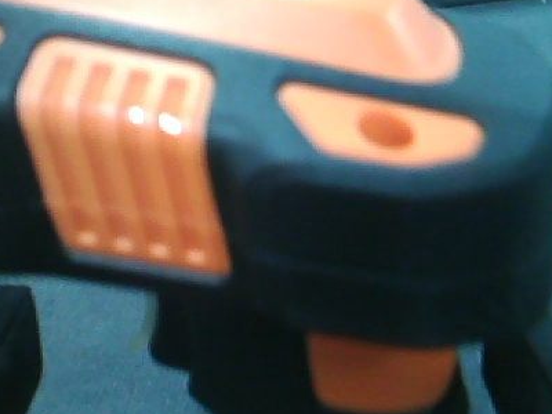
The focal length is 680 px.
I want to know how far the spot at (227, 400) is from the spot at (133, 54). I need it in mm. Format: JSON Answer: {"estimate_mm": 67}
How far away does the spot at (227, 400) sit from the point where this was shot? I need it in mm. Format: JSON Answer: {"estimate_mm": 122}
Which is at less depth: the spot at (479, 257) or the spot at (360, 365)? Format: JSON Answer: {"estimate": "spot at (479, 257)"}
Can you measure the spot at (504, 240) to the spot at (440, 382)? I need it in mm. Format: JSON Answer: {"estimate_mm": 41}
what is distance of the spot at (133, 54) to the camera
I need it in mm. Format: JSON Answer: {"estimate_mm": 80}
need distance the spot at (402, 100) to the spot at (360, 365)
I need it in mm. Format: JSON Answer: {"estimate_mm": 46}
